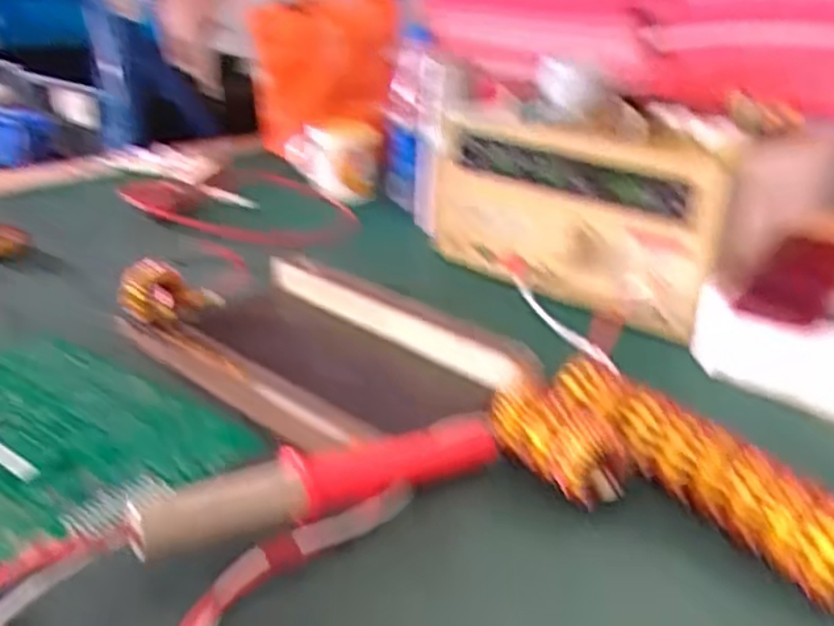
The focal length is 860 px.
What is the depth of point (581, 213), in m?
0.834
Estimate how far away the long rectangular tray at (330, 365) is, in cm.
70.8
